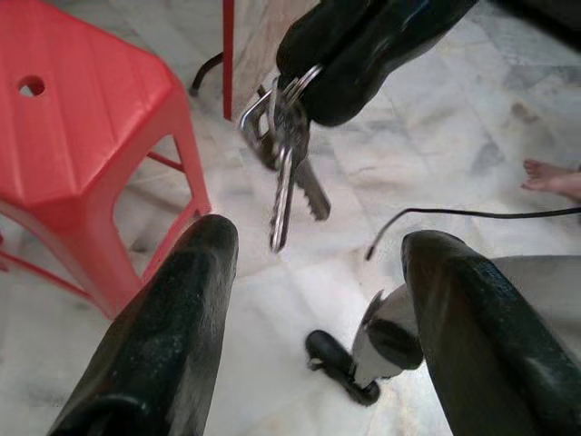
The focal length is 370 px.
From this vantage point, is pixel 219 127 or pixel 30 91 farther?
pixel 219 127

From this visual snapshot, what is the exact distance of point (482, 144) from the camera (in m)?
1.176

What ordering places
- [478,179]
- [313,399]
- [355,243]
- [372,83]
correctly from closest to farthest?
[372,83] → [313,399] → [355,243] → [478,179]

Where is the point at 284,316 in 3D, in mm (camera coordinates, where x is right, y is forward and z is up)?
(-20, 824, -222)

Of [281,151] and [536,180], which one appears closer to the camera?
[281,151]

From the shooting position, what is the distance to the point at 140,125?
1.546 feet

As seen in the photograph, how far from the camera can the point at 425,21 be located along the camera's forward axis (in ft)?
0.301

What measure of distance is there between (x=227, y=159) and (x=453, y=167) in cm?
66.2

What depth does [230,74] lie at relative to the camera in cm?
63.8

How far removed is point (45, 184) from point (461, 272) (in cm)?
46.2

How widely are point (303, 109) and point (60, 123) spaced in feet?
1.489

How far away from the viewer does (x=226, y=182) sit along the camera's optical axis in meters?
0.945

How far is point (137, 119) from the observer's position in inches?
18.55

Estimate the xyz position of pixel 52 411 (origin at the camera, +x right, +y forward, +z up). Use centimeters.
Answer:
(-45.0, 69.1, -36.5)

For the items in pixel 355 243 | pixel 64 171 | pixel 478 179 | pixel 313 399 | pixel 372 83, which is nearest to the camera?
pixel 372 83

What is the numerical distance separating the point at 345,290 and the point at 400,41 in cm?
81.8

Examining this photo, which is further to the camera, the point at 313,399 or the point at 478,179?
the point at 478,179

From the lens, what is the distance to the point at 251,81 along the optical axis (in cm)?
76.6

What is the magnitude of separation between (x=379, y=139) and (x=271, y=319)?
0.611 meters

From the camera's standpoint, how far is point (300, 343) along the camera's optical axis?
80.3cm

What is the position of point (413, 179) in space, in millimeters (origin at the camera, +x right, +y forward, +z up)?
(339, 1057, 104)

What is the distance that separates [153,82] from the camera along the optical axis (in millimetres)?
496

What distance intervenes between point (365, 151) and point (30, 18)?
80.0 cm
